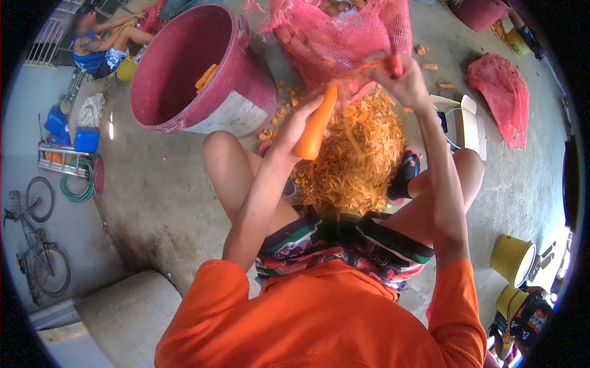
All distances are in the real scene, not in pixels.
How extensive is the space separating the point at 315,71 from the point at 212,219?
34.53 inches

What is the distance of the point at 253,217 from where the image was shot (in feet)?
1.13

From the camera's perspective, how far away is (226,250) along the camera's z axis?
35.2cm

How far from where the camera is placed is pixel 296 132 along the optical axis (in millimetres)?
310

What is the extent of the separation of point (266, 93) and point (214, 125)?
0.25 m

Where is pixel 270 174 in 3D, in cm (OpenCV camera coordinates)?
(-3.1, -1.8, 33.1)

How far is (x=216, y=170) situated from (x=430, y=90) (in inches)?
39.45

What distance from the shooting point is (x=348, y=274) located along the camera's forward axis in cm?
35.7

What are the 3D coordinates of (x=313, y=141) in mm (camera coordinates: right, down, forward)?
(43, -72, 313)

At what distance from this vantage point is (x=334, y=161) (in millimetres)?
752

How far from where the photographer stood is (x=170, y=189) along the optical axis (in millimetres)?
1034

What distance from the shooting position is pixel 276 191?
353mm

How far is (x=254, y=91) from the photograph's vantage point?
1.912 feet

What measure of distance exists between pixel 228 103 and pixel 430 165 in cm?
52.2

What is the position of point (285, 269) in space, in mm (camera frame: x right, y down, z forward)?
(-7, 197, 409)

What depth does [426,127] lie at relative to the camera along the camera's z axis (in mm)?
260

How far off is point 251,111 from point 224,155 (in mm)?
321

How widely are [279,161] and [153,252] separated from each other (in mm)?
1416
